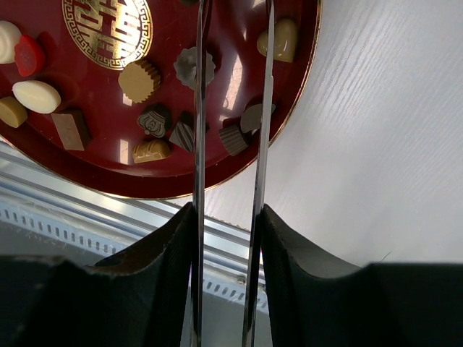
[request] In a 1x2 grid whose cells are indexed by increasing x, which cell contains the white chocolate located at <37, 95>, column 1 or column 0?
[reply] Column 0.
[request] To reach the white chocolate located at <37, 95> from the image centre, should the gripper move away from or towards the image's right edge?
[reply] Away from.
